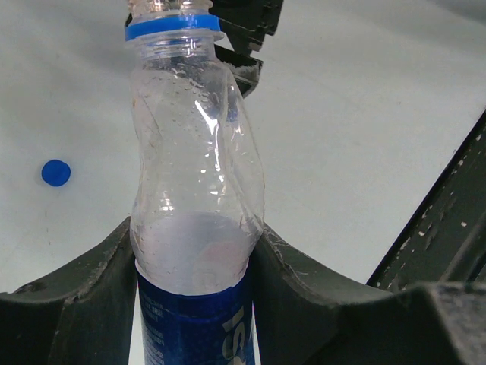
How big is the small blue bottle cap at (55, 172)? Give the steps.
Actual span ≈ 3.3 cm
Endpoints: (43, 166), (68, 179)
Apparent span = √((68 - 43)² + (179 - 166)²) = 28 px
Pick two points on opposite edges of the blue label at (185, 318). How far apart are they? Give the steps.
Actual span ≈ 3.7 cm
Endpoints: (143, 318), (251, 318)
Apparent span = 251 - 143 = 108 px
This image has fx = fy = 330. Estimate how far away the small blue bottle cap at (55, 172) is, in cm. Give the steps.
Depth = focal length × actual span / apparent span = 330 × 3.3 / 28 = 38.9 cm
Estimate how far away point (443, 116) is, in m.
0.33
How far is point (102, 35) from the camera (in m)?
0.43
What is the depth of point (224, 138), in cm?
9.9
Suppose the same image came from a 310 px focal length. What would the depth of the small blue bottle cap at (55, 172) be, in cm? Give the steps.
Depth = focal length × actual span / apparent span = 310 × 3.3 / 28 = 36.5 cm
